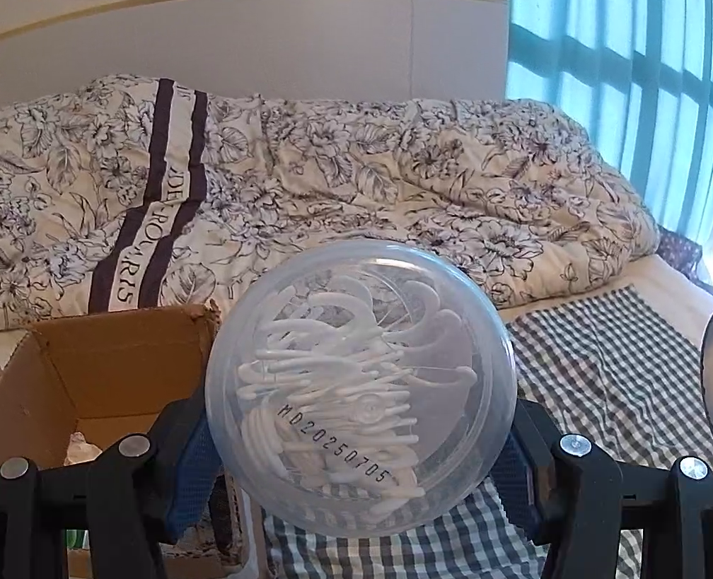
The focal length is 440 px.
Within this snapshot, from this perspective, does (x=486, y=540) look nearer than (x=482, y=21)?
Yes

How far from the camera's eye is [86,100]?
769 mm

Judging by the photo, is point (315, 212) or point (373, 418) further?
point (315, 212)

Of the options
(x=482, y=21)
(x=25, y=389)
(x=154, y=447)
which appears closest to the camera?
(x=154, y=447)

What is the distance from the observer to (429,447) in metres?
0.08

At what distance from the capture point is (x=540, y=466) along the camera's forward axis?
7.4 centimetres

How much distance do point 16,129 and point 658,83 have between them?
225.1 centimetres

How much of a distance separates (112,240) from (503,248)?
66.9 centimetres

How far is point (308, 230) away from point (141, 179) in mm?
354

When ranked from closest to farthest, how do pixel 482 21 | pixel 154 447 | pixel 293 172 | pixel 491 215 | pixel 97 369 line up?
1. pixel 154 447
2. pixel 97 369
3. pixel 491 215
4. pixel 293 172
5. pixel 482 21

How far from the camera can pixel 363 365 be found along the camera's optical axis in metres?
0.08

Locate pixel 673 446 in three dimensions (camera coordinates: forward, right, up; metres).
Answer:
(0.388, 0.369, -0.194)

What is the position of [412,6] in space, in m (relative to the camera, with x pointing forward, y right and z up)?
(1.118, 0.176, 0.859)

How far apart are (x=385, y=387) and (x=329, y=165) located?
0.83m

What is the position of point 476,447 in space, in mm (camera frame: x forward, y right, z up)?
(82, 24, -32)

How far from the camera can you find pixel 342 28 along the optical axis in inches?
44.37

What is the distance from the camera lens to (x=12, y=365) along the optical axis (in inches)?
12.78

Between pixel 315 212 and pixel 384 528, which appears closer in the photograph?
pixel 384 528

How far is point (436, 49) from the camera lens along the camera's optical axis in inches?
47.20

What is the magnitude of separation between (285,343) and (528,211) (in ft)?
2.49

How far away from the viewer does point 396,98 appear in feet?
4.14

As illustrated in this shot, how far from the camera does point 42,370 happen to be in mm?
380

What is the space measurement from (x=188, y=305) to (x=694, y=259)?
7.350ft
